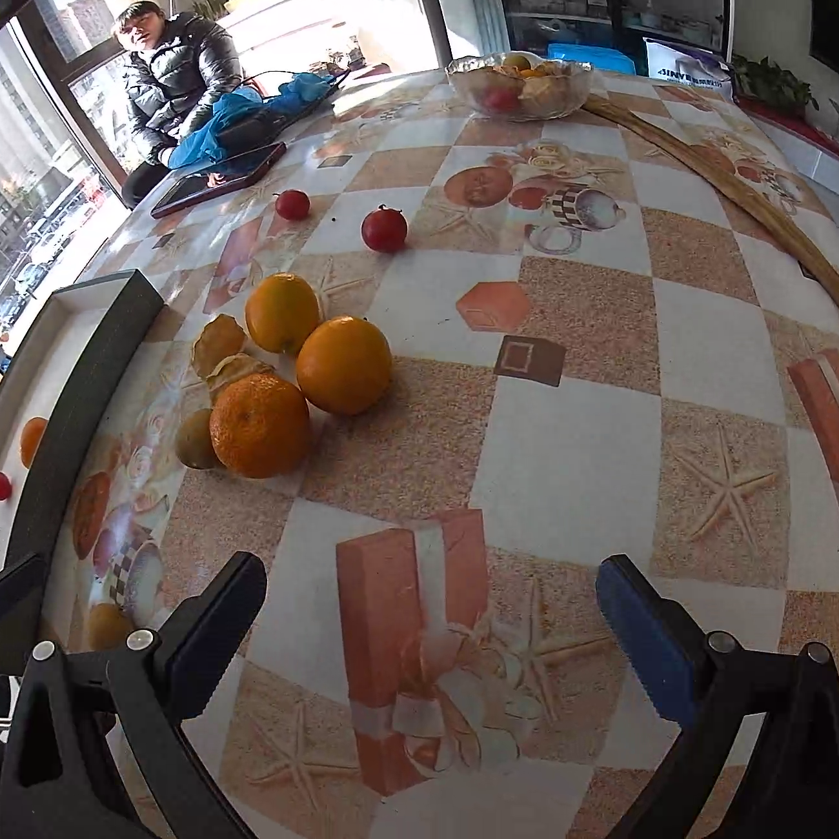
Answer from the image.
[request] With the least rotation, the arm should get the phone off the edge of the image. Should the camera yaw right or left?
a. left
b. right
[reply] b
[request] Suppose a haze effect is added that grows stronger toward the top of the picture; which of the orange at <344, 365> or the phone looks hazier?
a. the orange
b. the phone
[reply] b
[request] Suppose someone stood far beyond both objects, looking straight back toward the camera. Which would be farther from them, the phone or the orange at <344, 365>?
a. the phone
b. the orange
[reply] b
